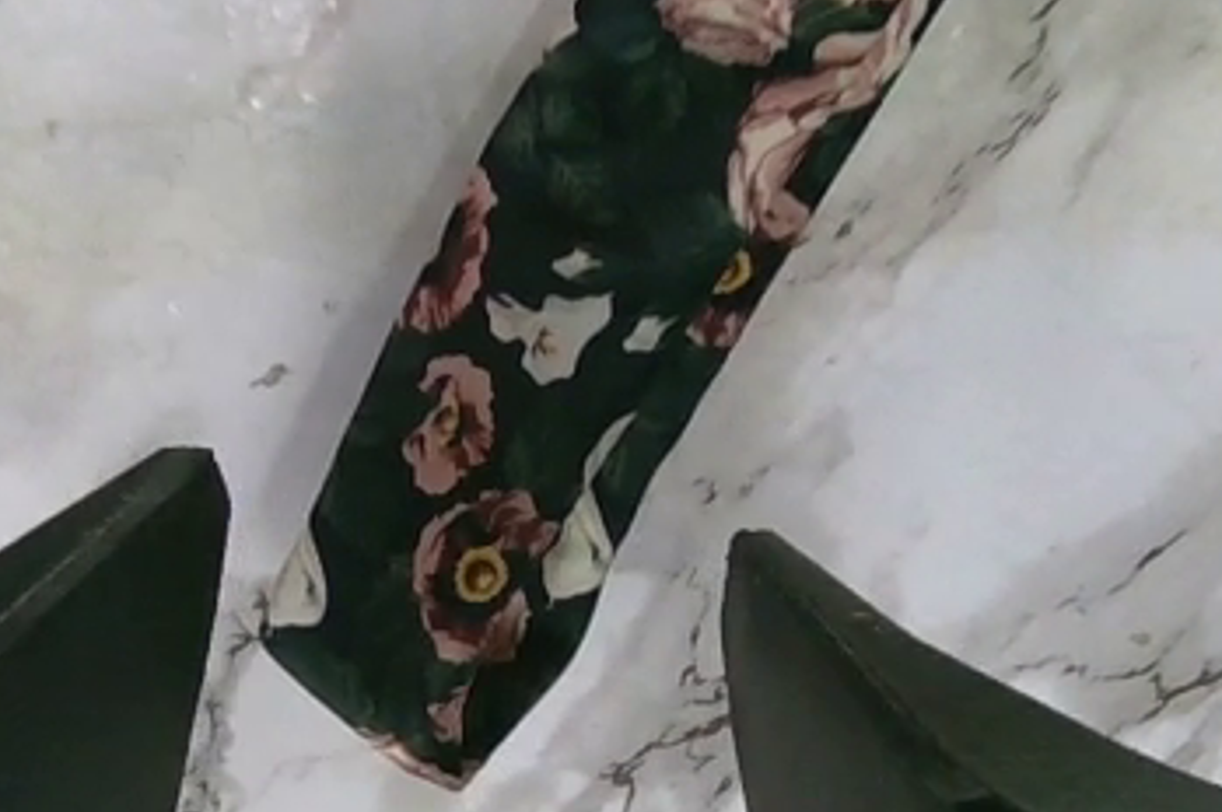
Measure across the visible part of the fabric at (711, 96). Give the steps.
Real span ≈ 3.5 cm
Edge pixels: (576, 18), (834, 167)
Span in the image = √((834 − 576)² + (167 − 18)²) = 298 px
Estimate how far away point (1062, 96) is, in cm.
16.7
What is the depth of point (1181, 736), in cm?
21.5
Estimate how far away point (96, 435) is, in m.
0.205
